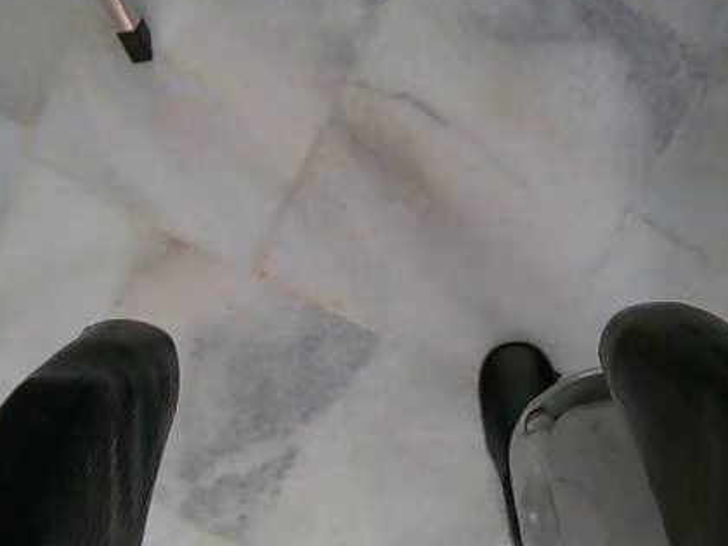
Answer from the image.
depth reading for point column 652, row 51 ... 23.8 inches
depth reading for point column 49, row 45 ... 27.3 inches
depth reading for point column 170, row 493 ... 26.2 inches
depth reading for point column 441, row 364 ... 24.6 inches
depth reading for point column 4, row 19 ... 27.7 inches
depth reading for point column 702, row 11 ... 23.7 inches
depth of point column 337, row 2 ... 25.4 inches
